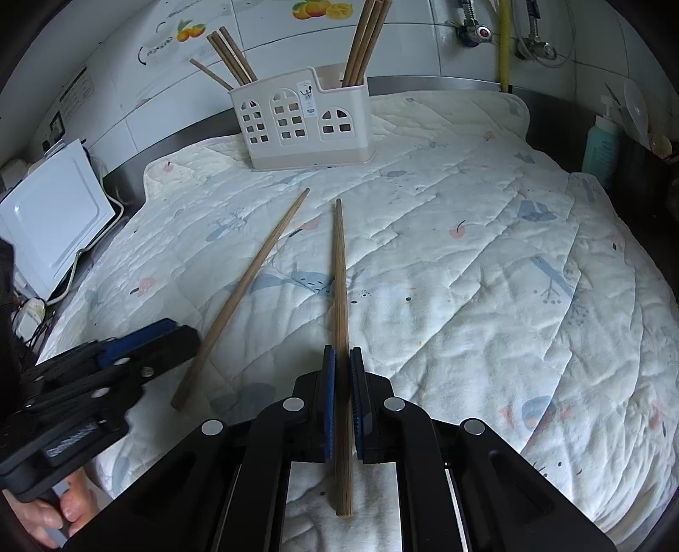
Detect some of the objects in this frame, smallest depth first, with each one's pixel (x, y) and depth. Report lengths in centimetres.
1. white quilted mat: [493, 283], 14.5 cm
2. white plastic basket: [304, 117], 28.2 cm

